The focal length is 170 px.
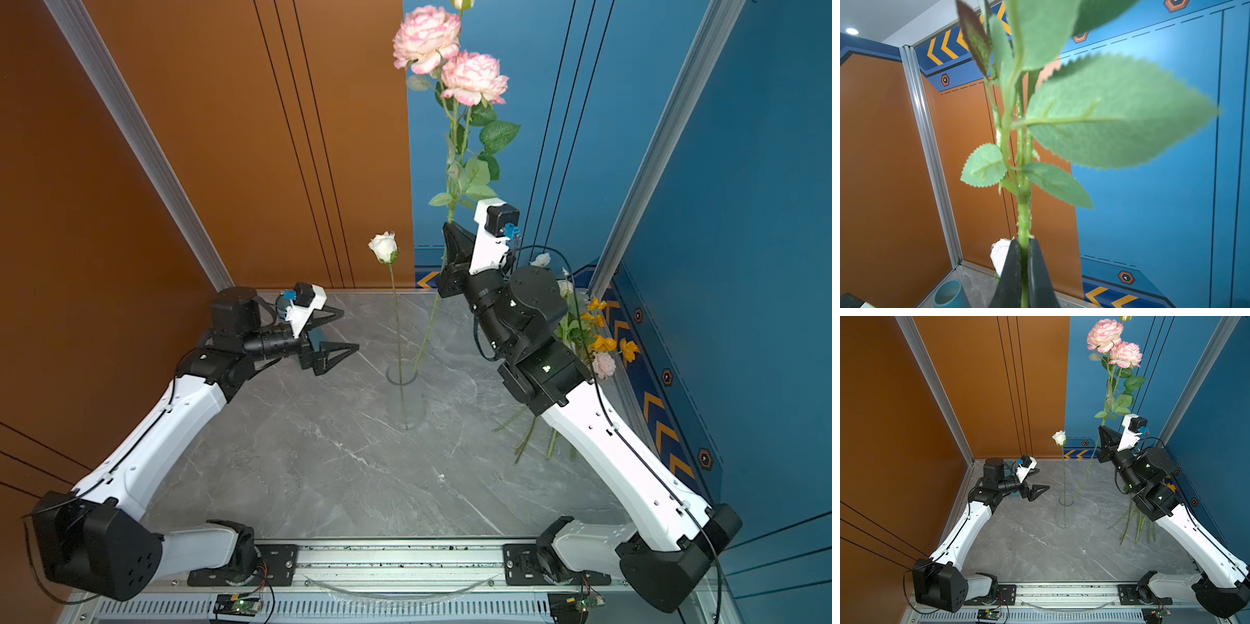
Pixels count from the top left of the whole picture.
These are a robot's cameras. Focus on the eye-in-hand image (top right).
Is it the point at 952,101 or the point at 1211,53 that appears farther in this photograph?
the point at 952,101

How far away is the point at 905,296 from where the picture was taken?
0.633m

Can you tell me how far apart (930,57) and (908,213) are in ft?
1.949

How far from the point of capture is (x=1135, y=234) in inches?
21.11

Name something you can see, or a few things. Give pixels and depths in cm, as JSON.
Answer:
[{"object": "teal cup", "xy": [949, 293], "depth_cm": 45.3}]

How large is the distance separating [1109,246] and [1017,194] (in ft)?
1.909

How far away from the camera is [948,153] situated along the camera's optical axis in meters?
0.718

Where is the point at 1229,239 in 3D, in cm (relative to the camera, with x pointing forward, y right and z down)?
(46.5, 42.7, 18.6)

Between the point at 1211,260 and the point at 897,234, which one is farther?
the point at 897,234

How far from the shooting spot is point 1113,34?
0.431 metres

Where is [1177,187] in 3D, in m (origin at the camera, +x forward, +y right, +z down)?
(0.472, 0.324, 0.076)

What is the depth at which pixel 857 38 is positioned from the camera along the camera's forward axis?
1.627 feet

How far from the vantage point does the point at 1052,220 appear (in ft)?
2.034

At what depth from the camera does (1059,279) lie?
66.9 centimetres

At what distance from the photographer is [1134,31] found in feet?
1.370

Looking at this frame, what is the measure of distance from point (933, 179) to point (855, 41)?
0.533m

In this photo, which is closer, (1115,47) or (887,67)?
(1115,47)

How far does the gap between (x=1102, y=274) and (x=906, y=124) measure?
2.924 ft
